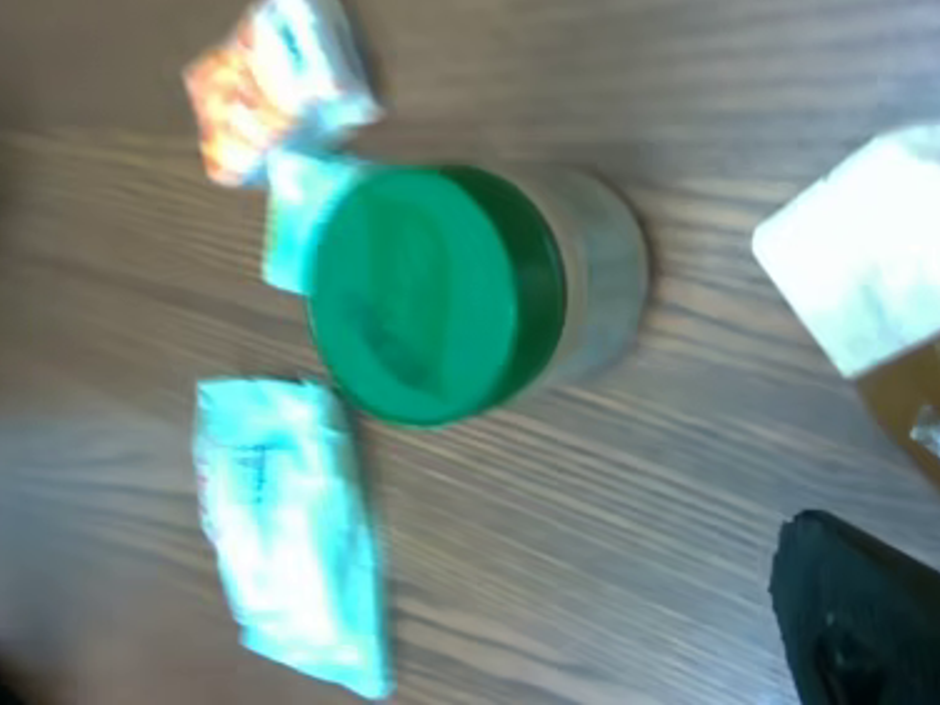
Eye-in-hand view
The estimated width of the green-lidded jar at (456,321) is 0.058 meters.
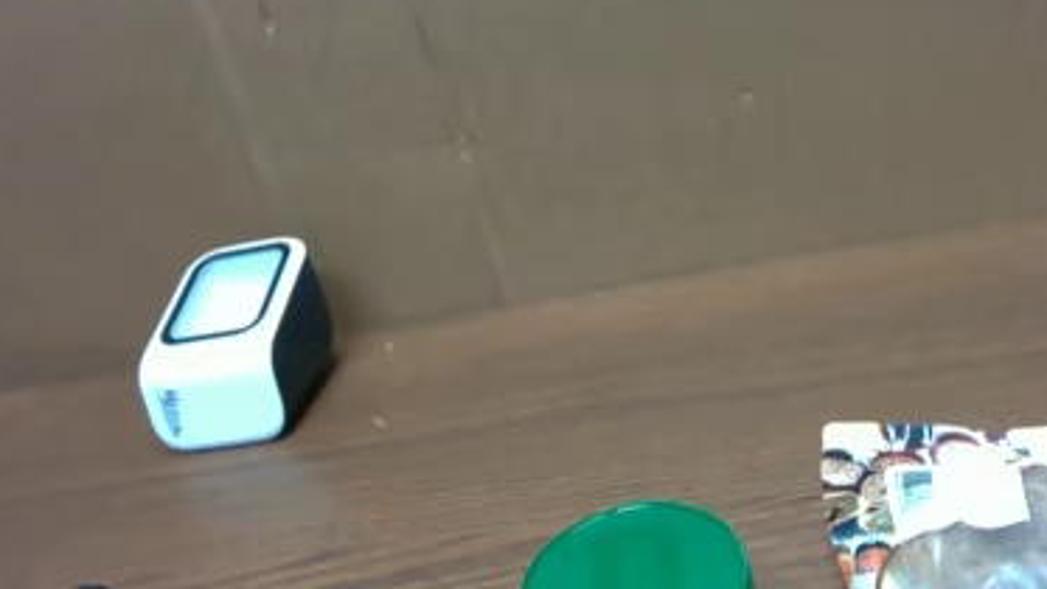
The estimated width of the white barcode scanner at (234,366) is 0.113 meters.
